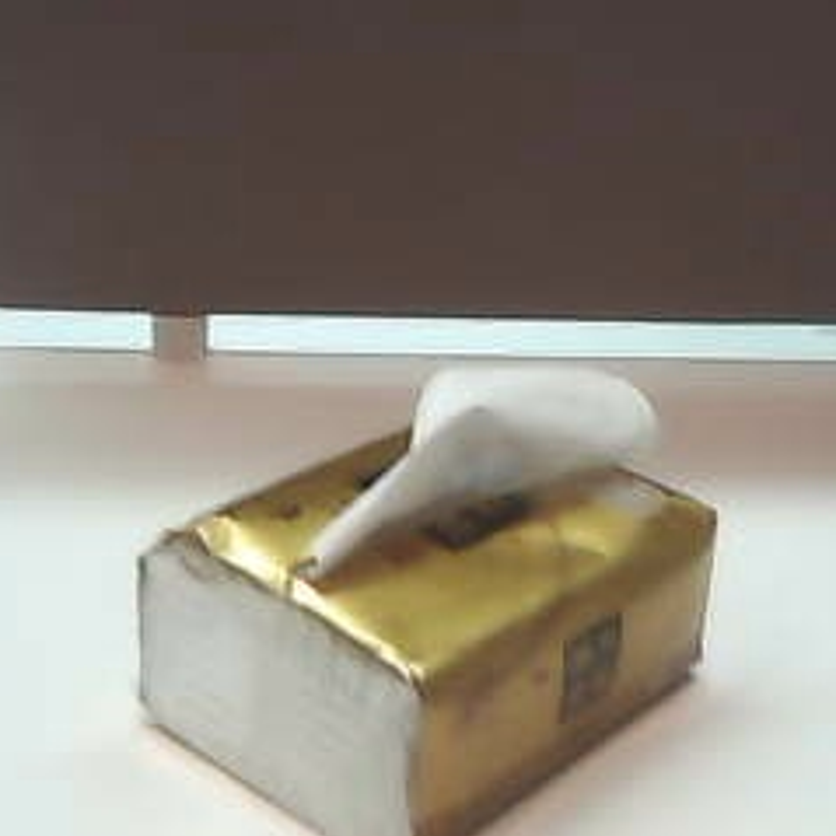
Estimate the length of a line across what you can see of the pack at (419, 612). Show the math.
True span: about 13.6 cm
Endpoints: (210, 762), (608, 477)
Apparent span = sqrt((608 - 210)^2 + (762 - 477)^2) = 490 px
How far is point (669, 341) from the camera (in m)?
0.740
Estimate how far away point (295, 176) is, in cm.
63.5
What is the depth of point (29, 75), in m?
0.597
